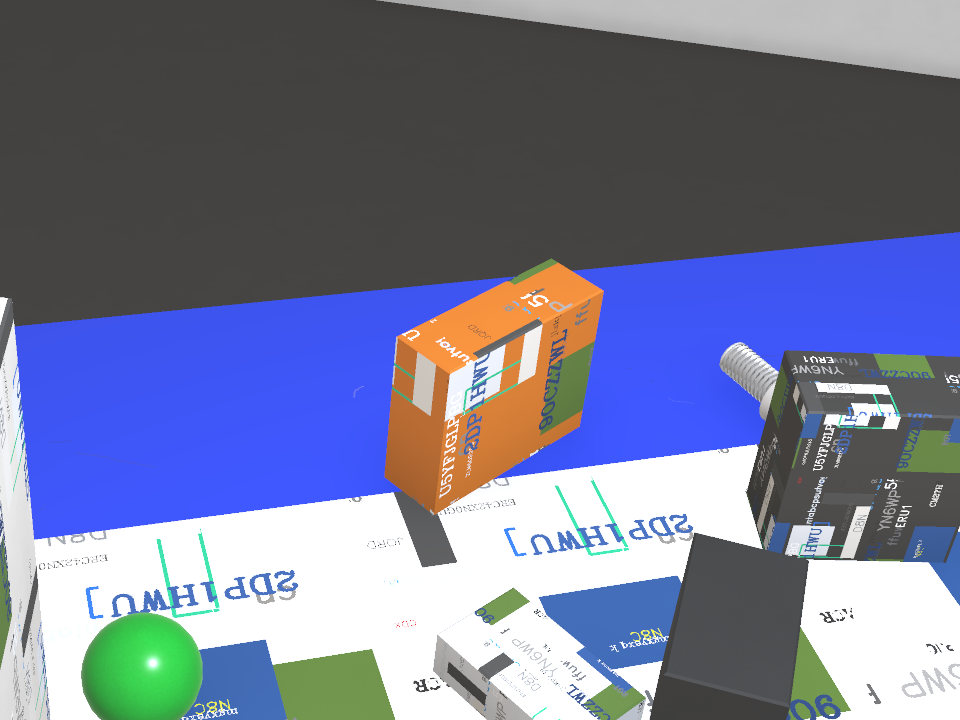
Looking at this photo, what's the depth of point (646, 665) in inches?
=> About 23.4 inches.
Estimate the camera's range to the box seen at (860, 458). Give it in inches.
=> About 24.2 inches.
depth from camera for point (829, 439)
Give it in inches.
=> About 23.9 inches.
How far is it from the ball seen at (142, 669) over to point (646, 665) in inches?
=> About 7.3 inches.
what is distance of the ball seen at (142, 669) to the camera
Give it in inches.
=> About 20.6 inches.
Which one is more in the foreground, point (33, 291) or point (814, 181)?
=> Point (33, 291).
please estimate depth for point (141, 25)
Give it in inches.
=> About 109.4 inches.
